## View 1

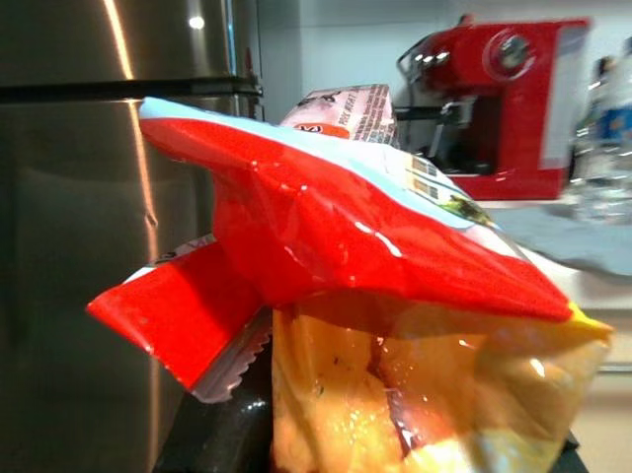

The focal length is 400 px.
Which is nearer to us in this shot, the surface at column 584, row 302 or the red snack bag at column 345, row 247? The red snack bag at column 345, row 247
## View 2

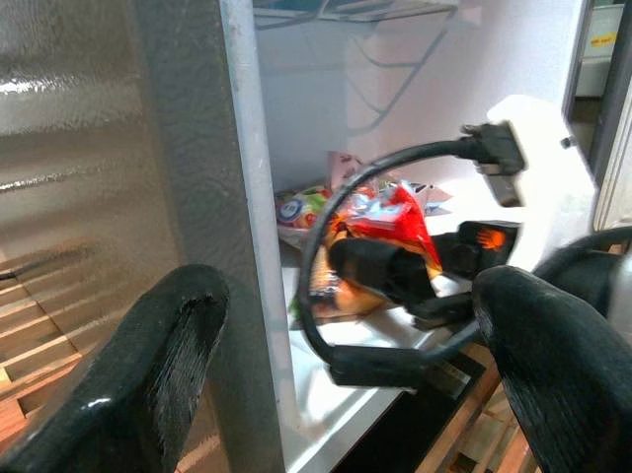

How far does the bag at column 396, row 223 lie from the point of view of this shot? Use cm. Roughly 22.9 centimetres
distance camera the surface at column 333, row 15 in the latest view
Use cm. Roughly 40.5 centimetres
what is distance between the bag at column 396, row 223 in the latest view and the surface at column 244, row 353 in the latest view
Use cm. Roughly 13.2 centimetres
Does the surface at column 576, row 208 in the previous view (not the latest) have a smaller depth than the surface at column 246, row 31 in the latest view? No
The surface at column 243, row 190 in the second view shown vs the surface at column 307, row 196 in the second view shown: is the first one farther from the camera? No
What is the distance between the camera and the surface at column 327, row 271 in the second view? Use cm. Roughly 24.0 centimetres
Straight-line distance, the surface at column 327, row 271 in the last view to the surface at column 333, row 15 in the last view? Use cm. Roughly 29.7 centimetres
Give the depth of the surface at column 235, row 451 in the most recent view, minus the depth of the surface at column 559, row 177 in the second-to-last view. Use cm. -51.1 centimetres
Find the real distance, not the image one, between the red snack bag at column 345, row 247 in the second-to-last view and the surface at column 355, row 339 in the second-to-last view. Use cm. Roughly 1.5 centimetres
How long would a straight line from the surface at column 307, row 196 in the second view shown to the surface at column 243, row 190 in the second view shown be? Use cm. Roughly 20.0 centimetres
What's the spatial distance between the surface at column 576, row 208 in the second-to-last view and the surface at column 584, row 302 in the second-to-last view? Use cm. Roughly 19.3 centimetres
